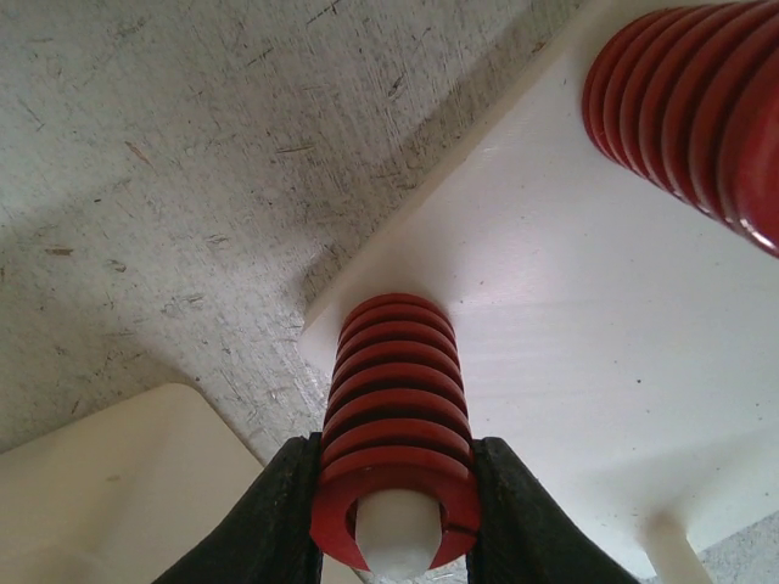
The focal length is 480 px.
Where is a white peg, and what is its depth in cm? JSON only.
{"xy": [396, 535], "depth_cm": 7.0}
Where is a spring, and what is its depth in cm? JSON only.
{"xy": [396, 389], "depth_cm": 8.7}
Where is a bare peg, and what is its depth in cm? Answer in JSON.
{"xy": [670, 545], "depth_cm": 15.2}
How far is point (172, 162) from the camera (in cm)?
11.8
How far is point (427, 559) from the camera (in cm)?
7.2
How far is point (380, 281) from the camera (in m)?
0.12
